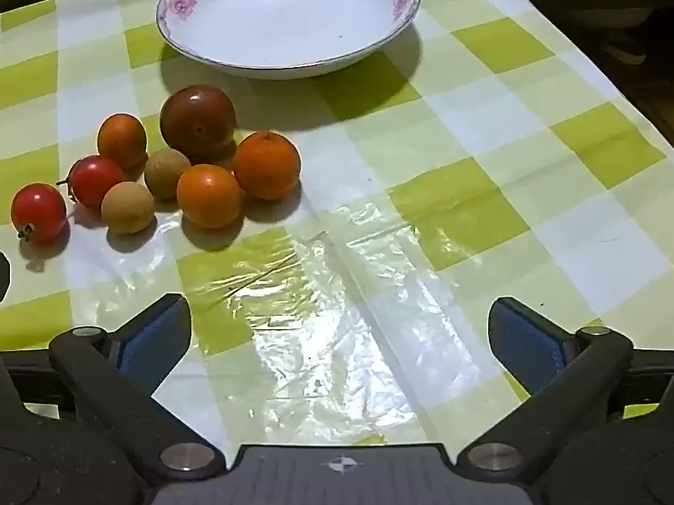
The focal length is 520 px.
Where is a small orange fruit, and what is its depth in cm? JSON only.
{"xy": [265, 164], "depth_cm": 25.3}
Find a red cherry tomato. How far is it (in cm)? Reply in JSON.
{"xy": [37, 205], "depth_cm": 22.8}
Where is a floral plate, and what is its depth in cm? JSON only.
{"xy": [289, 8], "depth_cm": 38.2}
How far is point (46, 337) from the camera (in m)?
0.205
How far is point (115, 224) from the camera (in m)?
0.240
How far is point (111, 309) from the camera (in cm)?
21.9
